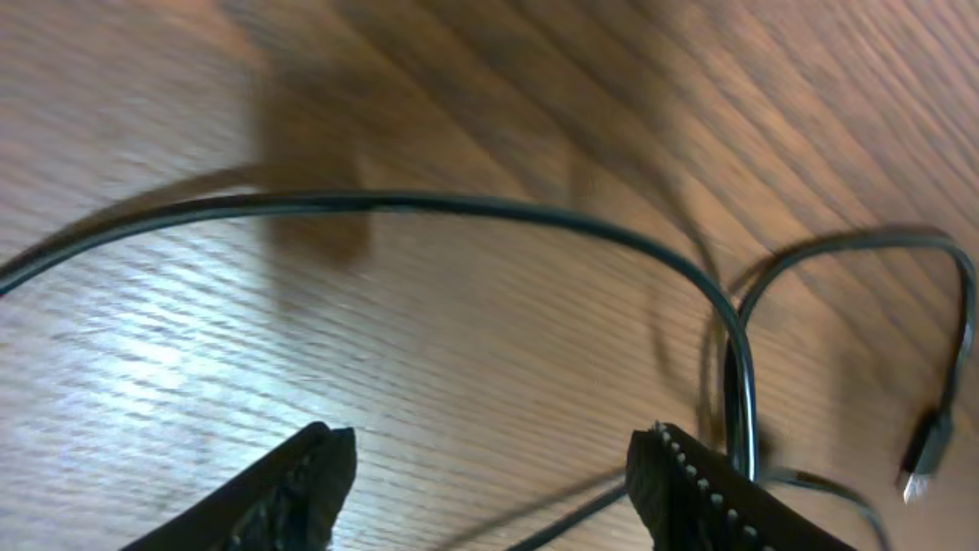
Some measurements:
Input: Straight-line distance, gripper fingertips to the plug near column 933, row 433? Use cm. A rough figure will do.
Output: 25 centimeters
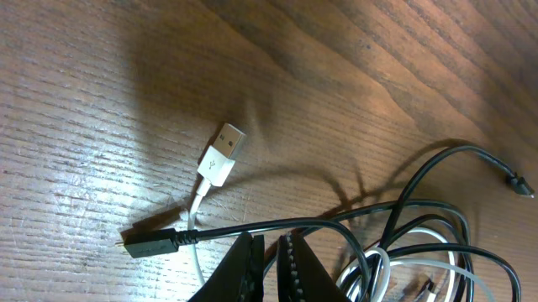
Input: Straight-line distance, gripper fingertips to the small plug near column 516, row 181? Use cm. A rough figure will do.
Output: 21 centimeters
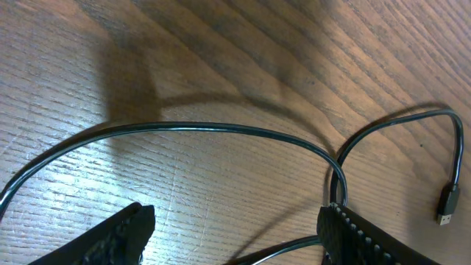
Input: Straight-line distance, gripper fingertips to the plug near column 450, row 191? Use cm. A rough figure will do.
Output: 24 centimeters
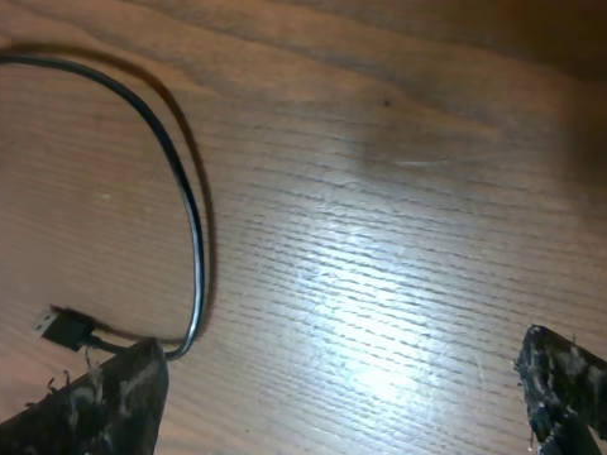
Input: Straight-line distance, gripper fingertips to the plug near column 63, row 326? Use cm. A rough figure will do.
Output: 19 centimeters
